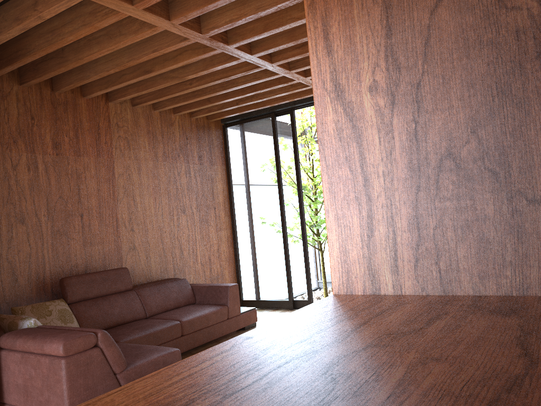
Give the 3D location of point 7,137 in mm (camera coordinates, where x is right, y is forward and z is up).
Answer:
(-2069, 3576, 519)

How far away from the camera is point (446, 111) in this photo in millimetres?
722

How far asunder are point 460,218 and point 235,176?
16.7ft

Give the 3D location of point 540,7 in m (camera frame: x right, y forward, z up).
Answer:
(0.37, 0.65, 0.28)

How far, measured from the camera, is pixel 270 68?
388 cm

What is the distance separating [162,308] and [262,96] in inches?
90.9

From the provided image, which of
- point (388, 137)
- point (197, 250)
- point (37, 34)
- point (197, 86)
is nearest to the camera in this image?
point (388, 137)

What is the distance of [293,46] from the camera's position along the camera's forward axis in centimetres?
364

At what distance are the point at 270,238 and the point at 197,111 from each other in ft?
5.50

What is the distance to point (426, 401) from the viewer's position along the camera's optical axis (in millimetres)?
345

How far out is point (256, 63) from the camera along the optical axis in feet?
12.2

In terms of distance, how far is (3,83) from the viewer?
360 centimetres

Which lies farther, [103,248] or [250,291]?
[250,291]

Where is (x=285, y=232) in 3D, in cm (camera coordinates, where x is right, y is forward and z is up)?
(8, 536, -31)

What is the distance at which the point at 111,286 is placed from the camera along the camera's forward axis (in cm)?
395

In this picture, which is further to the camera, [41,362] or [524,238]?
[41,362]

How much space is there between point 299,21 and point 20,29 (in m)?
1.67

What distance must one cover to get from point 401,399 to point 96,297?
12.6ft

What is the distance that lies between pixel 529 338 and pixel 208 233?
16.6 ft

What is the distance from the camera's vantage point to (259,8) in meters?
2.80

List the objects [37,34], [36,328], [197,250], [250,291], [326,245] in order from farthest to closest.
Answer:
[326,245] > [250,291] > [197,250] > [37,34] > [36,328]

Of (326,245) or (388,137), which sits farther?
(326,245)

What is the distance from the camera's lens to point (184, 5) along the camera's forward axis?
2744 millimetres
